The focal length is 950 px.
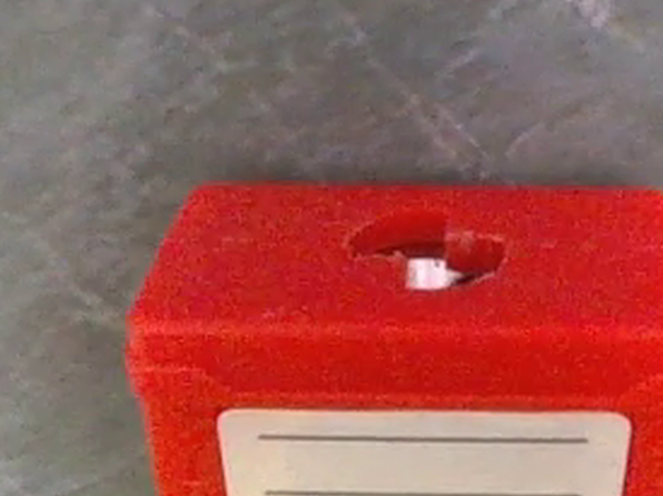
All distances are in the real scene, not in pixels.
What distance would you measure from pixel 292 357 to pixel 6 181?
0.112ft

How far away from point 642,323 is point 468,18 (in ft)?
0.090

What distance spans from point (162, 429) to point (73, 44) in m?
0.031

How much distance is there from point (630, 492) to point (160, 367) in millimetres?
33

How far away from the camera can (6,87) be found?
0.078 meters

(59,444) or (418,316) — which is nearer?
(418,316)

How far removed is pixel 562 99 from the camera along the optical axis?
74 mm

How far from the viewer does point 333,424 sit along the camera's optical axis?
64 mm

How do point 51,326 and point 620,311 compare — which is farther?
point 51,326

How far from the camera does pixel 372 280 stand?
6.4 cm

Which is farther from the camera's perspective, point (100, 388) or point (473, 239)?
point (100, 388)

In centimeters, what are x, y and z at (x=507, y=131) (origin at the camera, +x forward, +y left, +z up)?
(7.5, -1.4, 0.9)

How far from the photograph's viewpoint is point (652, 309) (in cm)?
6.0

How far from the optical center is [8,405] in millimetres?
93

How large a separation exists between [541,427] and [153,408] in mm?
26

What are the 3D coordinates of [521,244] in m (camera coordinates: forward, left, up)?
(0.067, -0.014, 0.000)

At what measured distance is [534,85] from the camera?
2.89 inches

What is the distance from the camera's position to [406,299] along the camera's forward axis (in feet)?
0.205

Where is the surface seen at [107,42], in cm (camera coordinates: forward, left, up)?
(7.5, 1.7, 1.6)

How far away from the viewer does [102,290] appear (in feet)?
0.282

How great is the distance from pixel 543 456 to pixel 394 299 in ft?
0.048
